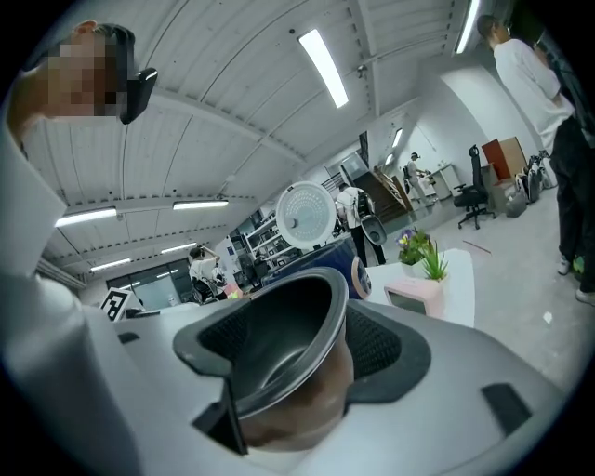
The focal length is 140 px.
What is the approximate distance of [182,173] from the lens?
6.111 feet

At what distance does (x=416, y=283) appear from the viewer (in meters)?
0.225

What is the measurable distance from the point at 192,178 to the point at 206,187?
439mm

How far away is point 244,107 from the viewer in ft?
4.582

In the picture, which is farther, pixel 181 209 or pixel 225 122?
pixel 181 209

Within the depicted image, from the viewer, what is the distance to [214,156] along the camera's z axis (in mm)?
1956

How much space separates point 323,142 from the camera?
2944 millimetres

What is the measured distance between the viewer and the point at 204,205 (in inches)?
97.65

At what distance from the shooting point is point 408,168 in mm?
3085

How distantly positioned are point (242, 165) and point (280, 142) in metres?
0.877

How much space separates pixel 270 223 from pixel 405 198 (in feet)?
14.391

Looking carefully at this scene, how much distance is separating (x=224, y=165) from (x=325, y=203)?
2.543 metres

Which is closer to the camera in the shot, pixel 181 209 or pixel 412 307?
pixel 412 307

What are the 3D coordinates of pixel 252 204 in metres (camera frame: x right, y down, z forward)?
(-1.336, -0.881, 4.107)

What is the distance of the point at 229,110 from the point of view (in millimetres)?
1335

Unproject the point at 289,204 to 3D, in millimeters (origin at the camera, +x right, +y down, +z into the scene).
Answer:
(-29, -118, 579)

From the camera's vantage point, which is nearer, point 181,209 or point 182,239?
point 181,209
